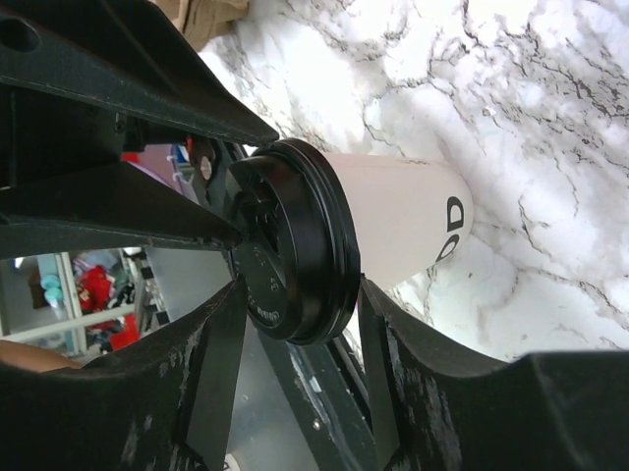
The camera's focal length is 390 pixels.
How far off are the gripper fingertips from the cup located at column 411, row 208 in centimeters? Roughly 6.8 cm
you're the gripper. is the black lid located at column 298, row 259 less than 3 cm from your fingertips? Yes
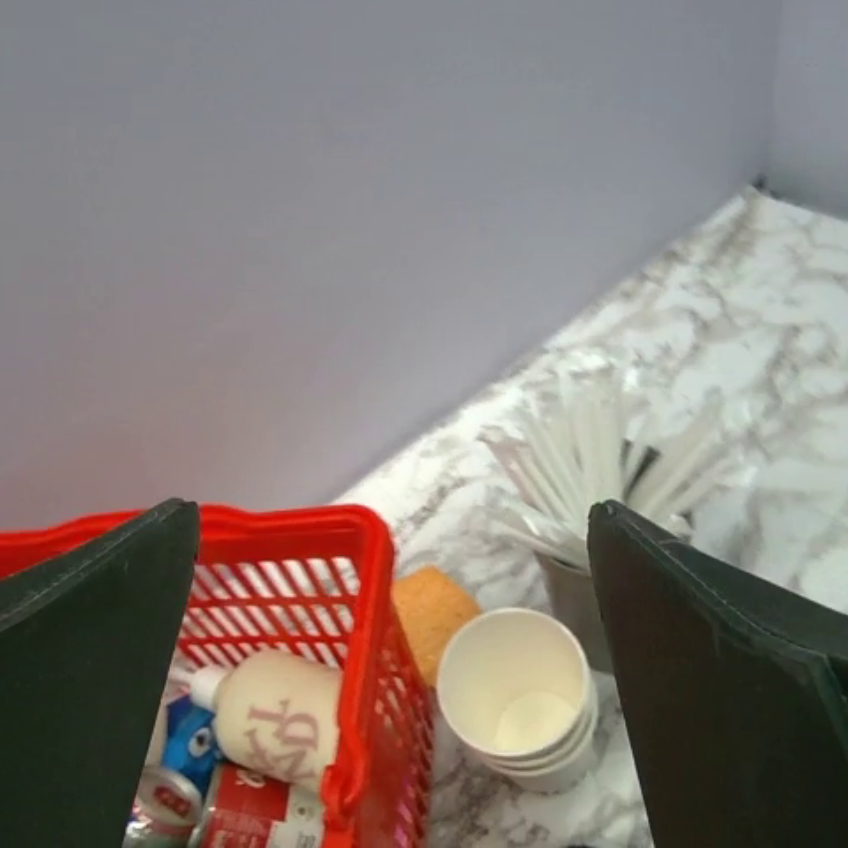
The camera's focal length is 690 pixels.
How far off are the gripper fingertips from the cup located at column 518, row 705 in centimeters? Roughly 37.9 cm
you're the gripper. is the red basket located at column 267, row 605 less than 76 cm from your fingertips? Yes
